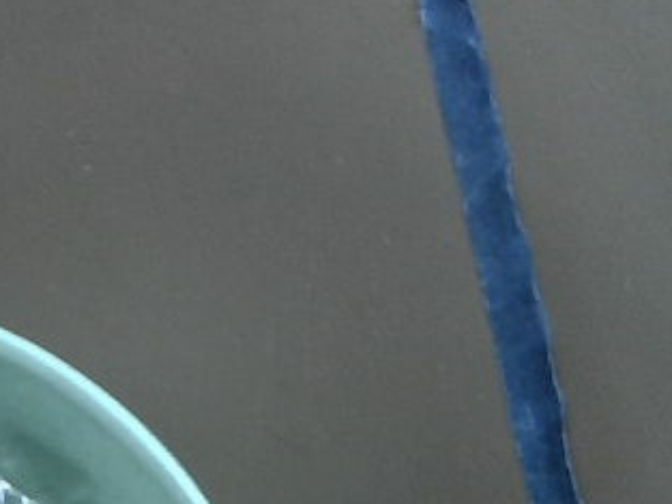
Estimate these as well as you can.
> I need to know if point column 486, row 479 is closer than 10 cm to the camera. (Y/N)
N
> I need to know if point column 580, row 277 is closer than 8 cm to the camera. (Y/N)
N
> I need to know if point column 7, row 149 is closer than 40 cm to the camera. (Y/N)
Y
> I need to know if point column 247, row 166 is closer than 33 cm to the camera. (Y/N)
Y
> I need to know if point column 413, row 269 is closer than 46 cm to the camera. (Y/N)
Y
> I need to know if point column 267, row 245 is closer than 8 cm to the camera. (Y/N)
N
